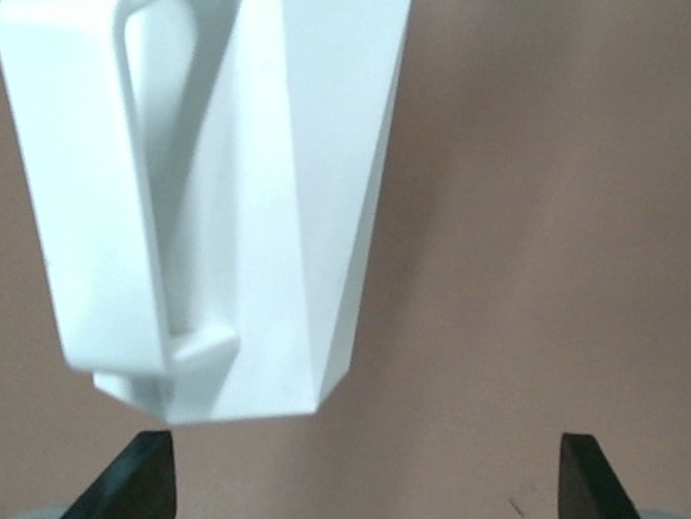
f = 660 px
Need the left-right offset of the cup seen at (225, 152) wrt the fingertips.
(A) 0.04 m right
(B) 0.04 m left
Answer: B
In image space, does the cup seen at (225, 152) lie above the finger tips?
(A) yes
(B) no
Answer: A
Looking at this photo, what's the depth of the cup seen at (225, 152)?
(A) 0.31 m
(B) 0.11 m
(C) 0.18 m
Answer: C
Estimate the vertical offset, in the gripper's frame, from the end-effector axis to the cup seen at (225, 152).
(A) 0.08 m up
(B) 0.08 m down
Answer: A
